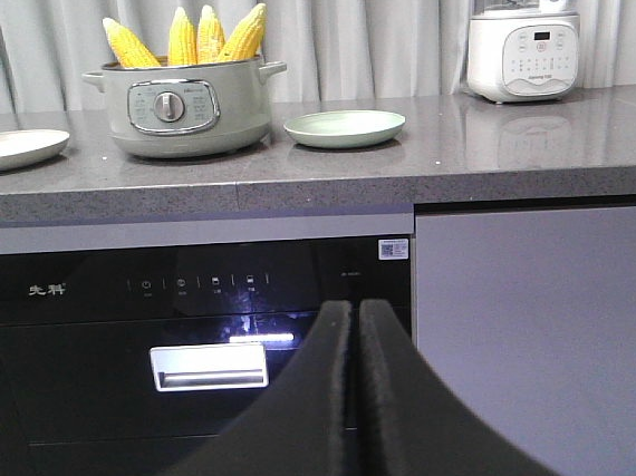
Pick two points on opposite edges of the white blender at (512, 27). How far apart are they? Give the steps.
True size ~ 21.2 cm
Endpoints: (470, 27), (578, 27)
Size in the image = 578 - 470 = 108 px
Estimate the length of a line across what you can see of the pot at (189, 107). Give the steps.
True size ~ 23.3 cm
Endpoints: (108, 112), (269, 104)
Size in the image = sqrt((269 - 108)**2 + (112 - 104)**2) = 161 px
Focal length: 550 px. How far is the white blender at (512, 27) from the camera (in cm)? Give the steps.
Depth = focal length * true size / size in the image = 550 * 21.2 / 108 = 108.0 cm
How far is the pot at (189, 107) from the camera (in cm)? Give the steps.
Depth = focal length * true size / size in the image = 550 * 23.3 / 161 = 79.6 cm
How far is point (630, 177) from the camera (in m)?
0.73
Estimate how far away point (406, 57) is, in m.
1.31
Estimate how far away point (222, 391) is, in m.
0.82
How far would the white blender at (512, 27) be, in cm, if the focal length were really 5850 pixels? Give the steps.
Depth = focal length * true size / size in the image = 5850 * 21.2 / 108 = 1148.3 cm
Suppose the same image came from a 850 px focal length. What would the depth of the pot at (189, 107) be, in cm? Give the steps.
Depth = focal length * true size / size in the image = 850 * 23.3 / 161 = 123.0 cm
